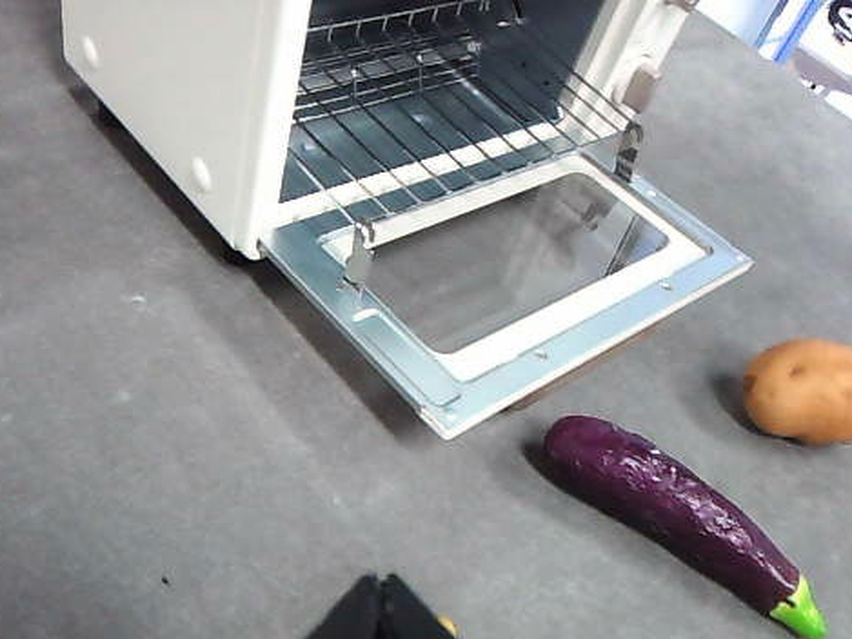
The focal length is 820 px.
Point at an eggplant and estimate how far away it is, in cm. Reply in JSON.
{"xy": [605, 463], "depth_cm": 43.3}
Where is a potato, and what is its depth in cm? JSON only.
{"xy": [820, 391], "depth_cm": 48.6}
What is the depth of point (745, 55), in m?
0.864
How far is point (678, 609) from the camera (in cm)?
42.7
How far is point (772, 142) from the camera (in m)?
0.763
